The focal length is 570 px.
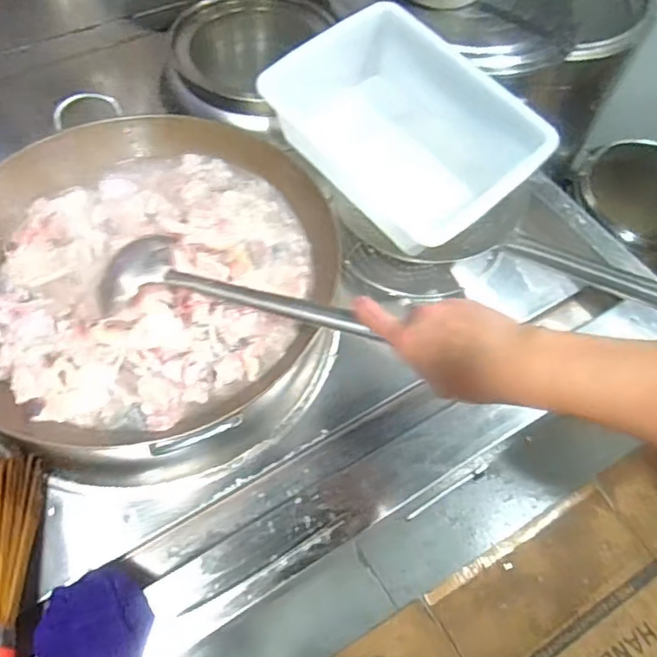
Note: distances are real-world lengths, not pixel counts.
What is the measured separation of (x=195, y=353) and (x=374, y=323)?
0.844ft

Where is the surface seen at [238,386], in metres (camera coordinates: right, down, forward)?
(-0.104, 0.066, 0.656)

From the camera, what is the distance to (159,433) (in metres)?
0.600

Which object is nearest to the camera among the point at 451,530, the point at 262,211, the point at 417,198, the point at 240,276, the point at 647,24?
the point at 240,276

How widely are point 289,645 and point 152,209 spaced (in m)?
1.087

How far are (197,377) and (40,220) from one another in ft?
1.134

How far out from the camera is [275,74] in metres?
0.826

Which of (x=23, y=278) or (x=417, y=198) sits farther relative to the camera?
(x=417, y=198)

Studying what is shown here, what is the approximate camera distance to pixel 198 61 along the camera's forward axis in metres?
1.064

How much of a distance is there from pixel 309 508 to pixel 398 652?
35.76 inches

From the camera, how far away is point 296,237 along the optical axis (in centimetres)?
76.4

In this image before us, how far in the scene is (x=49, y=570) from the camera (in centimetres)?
66.6

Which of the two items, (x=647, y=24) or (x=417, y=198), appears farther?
(x=647, y=24)

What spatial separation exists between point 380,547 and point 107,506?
35.12 inches

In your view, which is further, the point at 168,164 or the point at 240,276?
the point at 168,164

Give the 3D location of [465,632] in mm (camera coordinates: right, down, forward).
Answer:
(317, 706, 1363)

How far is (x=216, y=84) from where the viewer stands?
44.22 inches

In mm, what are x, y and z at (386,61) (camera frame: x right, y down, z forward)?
(90, -423, 901)

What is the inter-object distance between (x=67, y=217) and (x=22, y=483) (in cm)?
35.6

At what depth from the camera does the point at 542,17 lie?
1.142 metres

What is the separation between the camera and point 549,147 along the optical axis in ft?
2.684

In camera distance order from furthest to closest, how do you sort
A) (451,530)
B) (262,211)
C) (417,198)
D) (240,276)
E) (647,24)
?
(451,530) → (647,24) → (417,198) → (262,211) → (240,276)

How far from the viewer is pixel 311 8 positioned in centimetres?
106.2
